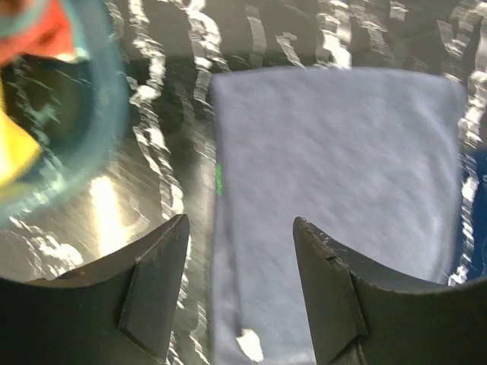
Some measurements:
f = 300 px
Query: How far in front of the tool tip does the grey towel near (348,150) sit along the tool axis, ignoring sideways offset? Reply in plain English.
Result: Around 15.9 cm forward.
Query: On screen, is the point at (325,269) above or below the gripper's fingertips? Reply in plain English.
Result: The point at (325,269) appears below the gripper's fingertips in the photo.
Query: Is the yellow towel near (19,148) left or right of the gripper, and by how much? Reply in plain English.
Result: Roughly 14.8 cm left.
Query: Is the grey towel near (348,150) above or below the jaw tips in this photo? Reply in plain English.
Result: The grey towel near (348,150) appears above the jaw tips in the photo.
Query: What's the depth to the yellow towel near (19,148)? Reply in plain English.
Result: 19.5 cm.
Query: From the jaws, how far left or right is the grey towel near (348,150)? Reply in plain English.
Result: 11.5 cm right, approximately.
